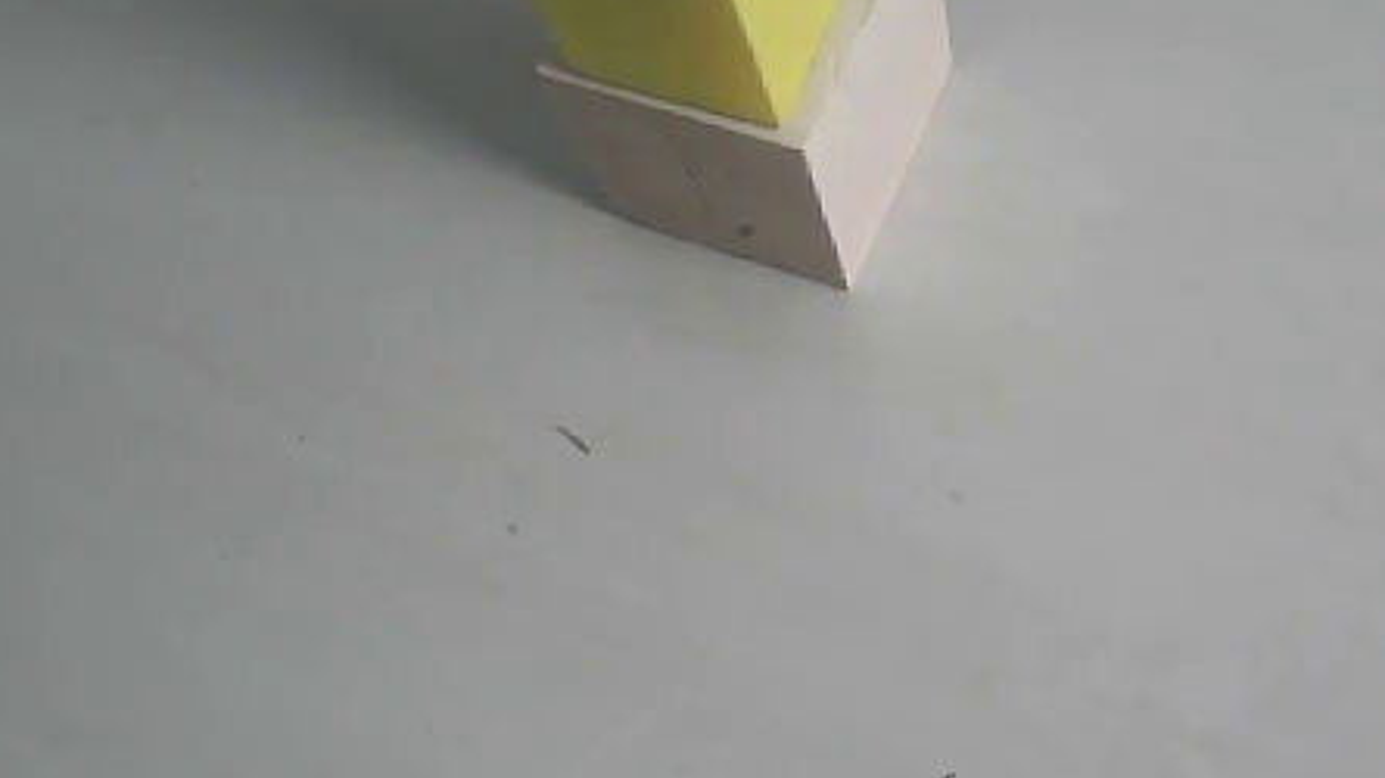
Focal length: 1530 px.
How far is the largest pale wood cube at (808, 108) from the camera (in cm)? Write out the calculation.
Real size ≈ 10.9 cm
Edges: (625, 216), (947, 27)
Size in pixels = √((947 - 625)² + (216 - 27)²) = 373 px
Depth = focal length × real size / size in pixels = 1530 × 10.9 / 373 = 44.7 cm
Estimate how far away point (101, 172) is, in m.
0.515
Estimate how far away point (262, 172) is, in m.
0.504
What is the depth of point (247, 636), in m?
0.455
